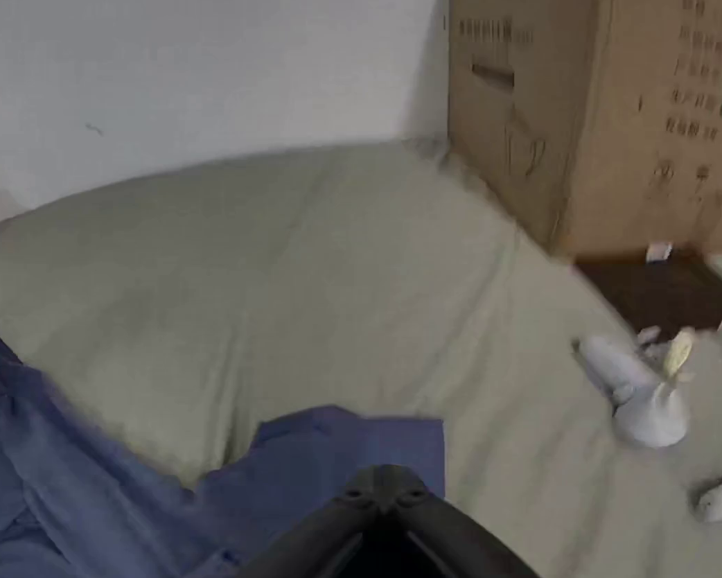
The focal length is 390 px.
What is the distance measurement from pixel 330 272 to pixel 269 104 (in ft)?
2.067

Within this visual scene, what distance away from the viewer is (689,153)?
0.365 meters

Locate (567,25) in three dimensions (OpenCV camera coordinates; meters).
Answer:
(0.231, -0.307, 0.347)

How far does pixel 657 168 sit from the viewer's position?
0.383 meters

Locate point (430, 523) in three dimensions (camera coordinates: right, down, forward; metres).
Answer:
(0.015, 0.053, 0.077)

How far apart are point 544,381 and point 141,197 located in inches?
31.46

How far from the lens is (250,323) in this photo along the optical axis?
39.4cm

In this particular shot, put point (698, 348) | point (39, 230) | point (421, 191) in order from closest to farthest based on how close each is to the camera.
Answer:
point (698, 348) → point (421, 191) → point (39, 230)

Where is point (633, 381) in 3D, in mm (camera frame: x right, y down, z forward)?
(227, 75, 270)

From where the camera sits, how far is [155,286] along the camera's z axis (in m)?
0.470

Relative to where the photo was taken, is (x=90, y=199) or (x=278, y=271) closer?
(x=278, y=271)

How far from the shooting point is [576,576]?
0.178 m

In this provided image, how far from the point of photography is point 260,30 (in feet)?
2.496

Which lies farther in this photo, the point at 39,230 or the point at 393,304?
the point at 39,230

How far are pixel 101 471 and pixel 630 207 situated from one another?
632 millimetres

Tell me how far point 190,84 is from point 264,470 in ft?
2.974

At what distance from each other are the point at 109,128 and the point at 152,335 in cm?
78.2

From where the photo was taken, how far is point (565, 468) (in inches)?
9.40

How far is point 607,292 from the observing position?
38.0 centimetres

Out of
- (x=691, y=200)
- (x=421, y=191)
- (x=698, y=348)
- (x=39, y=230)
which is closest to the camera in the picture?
(x=698, y=348)

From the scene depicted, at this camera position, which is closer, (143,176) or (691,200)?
(691,200)

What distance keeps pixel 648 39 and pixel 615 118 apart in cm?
10.2

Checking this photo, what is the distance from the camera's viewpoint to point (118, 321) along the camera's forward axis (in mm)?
423
